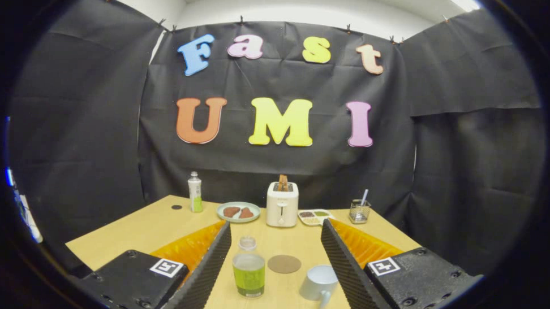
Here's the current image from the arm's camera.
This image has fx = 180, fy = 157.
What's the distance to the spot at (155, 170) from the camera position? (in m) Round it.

0.94 metres

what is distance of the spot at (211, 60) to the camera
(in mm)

991 millimetres

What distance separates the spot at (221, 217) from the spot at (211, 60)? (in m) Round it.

1.07 metres

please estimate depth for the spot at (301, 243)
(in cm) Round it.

55 centimetres

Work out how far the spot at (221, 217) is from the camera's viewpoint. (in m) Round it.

0.71 metres

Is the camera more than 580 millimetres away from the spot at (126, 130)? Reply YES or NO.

YES

